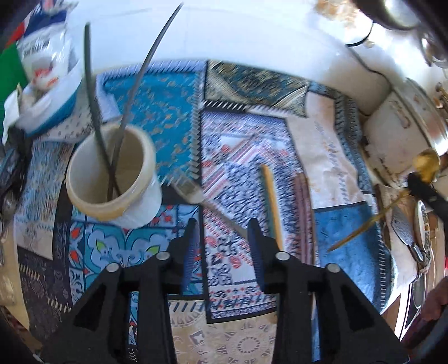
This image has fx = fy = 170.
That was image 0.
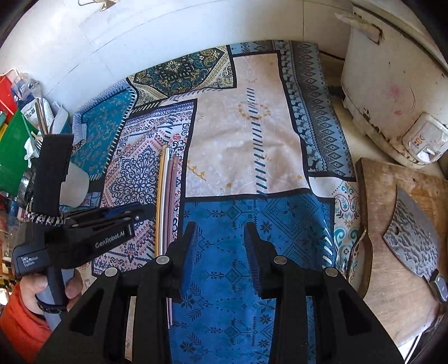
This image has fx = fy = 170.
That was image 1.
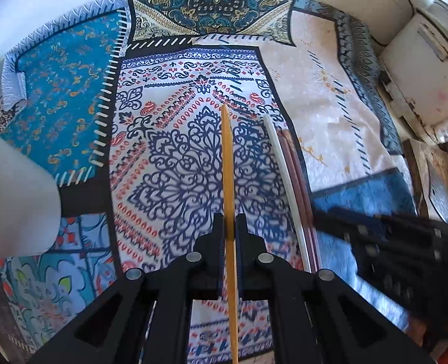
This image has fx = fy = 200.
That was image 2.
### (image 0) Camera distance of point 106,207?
roughly 10.7 centimeters

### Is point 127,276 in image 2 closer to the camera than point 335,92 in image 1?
yep

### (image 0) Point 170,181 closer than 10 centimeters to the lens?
nope

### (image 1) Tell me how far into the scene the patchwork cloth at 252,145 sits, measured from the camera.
roughly 23.7 centimeters

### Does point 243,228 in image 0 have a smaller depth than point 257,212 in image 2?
nope

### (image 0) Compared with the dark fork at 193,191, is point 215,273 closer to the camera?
yep

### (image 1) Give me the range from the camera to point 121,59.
roughly 27.2 centimeters

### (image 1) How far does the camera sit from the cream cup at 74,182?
roughly 24.8 centimeters

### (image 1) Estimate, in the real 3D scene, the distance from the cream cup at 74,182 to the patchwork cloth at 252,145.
roughly 33.1 centimeters

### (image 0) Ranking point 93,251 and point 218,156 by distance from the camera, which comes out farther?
point 218,156

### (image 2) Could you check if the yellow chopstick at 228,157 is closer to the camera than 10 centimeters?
nope

